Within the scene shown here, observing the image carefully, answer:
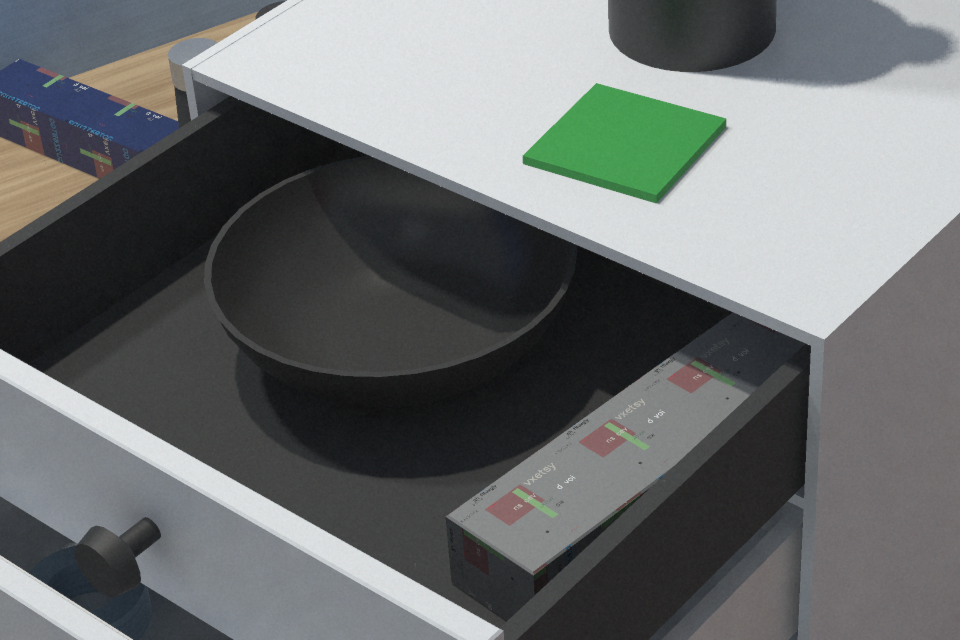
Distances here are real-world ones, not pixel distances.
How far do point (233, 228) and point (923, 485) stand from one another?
321 millimetres

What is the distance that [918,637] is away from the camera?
3.373 ft

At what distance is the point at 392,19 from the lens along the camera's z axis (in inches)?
40.32

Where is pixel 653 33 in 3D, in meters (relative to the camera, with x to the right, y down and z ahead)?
(0.076, -0.126, 0.967)

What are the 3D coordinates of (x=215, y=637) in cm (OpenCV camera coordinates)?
(-11.4, 13.7, 94.7)

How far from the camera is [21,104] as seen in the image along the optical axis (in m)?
1.556

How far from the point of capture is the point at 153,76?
5.415 ft

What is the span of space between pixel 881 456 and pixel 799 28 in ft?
0.686

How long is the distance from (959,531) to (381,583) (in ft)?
1.228

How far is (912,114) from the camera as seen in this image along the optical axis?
0.937 m

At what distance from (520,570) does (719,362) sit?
0.451 ft

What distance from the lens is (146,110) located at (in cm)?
153.8

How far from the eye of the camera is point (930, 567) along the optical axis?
3.299 feet

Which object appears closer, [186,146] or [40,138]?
[186,146]

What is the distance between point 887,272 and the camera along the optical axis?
85.1 centimetres

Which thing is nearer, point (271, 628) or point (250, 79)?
point (271, 628)

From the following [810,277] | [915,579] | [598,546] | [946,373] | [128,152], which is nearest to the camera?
[598,546]
